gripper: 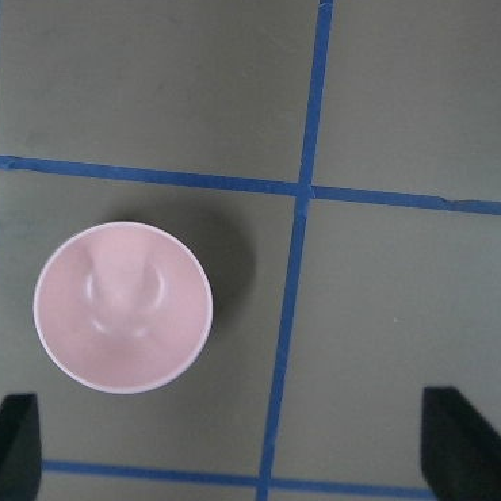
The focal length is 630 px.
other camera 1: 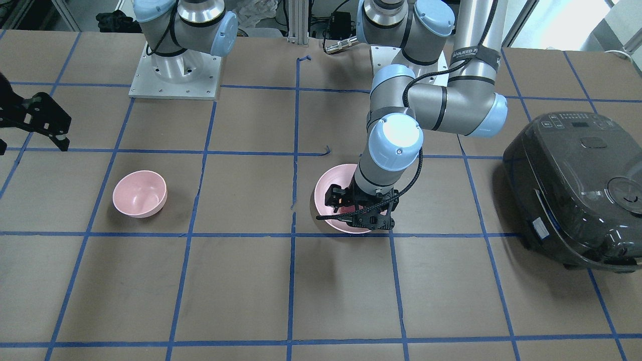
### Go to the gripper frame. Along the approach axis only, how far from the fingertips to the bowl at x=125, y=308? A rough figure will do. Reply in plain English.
Roughly 12 inches ahead of the tips.

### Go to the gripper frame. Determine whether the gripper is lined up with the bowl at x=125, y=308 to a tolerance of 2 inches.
No.

